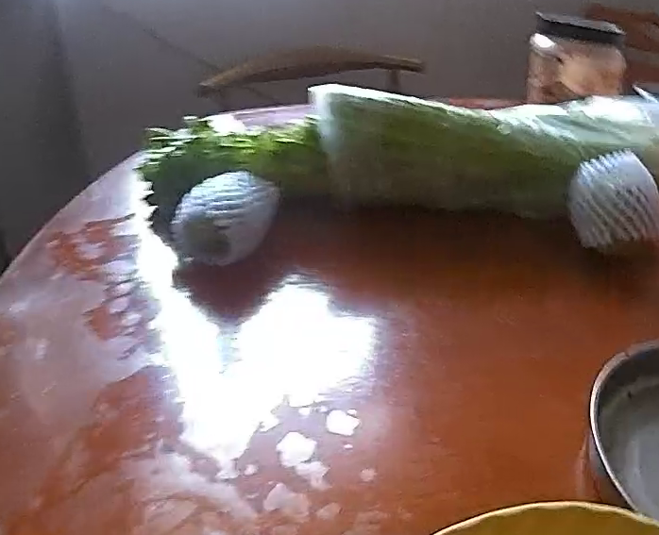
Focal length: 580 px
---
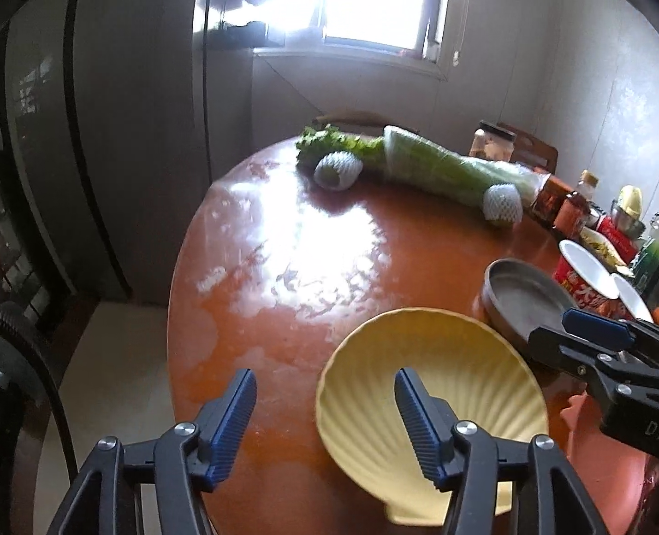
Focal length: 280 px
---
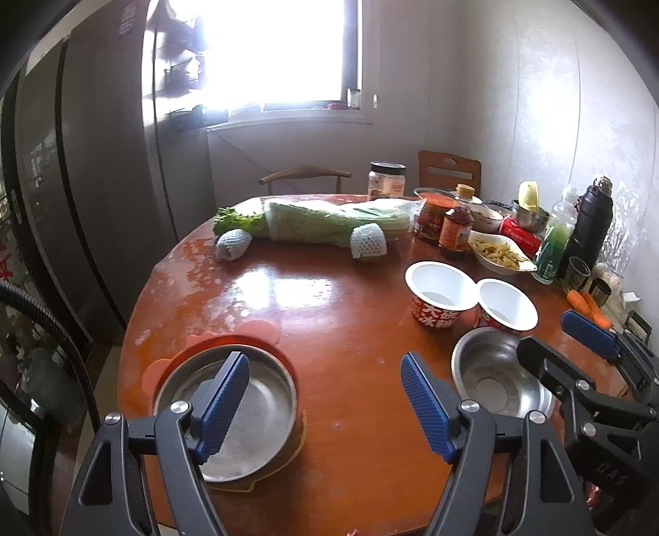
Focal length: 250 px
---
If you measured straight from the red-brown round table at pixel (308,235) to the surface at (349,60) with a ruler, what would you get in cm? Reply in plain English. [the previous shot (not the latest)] distance from the red-brown round table at pixel (308,235) to the surface at (349,60) is roughly 121.3 cm
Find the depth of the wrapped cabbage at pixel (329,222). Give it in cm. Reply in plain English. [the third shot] The camera is separated from the wrapped cabbage at pixel (329,222) by 44.8 cm.
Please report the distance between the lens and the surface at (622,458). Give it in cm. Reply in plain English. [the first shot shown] From where the picture was taken, the surface at (622,458) is about 20.9 cm away.
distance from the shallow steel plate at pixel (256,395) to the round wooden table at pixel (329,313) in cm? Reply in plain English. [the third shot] The direct distance between the shallow steel plate at pixel (256,395) and the round wooden table at pixel (329,313) works out to 16.8 cm.
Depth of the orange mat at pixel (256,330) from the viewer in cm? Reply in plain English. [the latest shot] Measured from the camera, the orange mat at pixel (256,330) is 24.5 cm away.
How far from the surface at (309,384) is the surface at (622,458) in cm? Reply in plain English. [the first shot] Taking depth into account, the surface at (622,458) and the surface at (309,384) are 14.1 cm apart.
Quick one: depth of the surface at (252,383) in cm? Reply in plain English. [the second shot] Seen from the camera, the surface at (252,383) lies at a depth of 10.9 cm.
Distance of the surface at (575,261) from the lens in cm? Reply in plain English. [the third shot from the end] The estimated depth of the surface at (575,261) from the camera is 35.2 cm.
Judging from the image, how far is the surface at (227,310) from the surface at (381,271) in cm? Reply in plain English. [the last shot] Between the surface at (227,310) and the surface at (381,271), the distance is 25.9 cm.
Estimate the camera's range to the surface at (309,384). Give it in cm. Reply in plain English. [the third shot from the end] The surface at (309,384) is at a depth of 25.6 cm.
